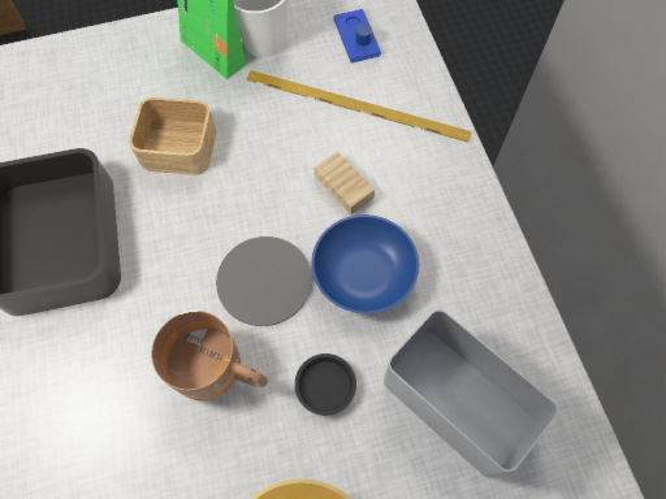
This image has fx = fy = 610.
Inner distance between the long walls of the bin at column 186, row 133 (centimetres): 7.0 centimetres
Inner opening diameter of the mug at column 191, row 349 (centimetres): 7.5 centimetres
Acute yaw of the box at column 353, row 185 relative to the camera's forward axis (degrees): 38 deg
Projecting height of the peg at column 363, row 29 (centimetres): 1.8 centimetres
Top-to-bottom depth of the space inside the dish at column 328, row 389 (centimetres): 0.9 centimetres
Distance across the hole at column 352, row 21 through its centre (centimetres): 2.0 centimetres
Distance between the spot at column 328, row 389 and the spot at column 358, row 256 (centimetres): 14.9 centimetres
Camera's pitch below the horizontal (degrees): 66 deg
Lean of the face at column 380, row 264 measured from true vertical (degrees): 90 deg
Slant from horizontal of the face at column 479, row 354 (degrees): 90 deg
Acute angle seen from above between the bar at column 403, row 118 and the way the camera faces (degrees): 69 deg
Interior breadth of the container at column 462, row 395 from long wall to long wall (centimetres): 7.5 centimetres
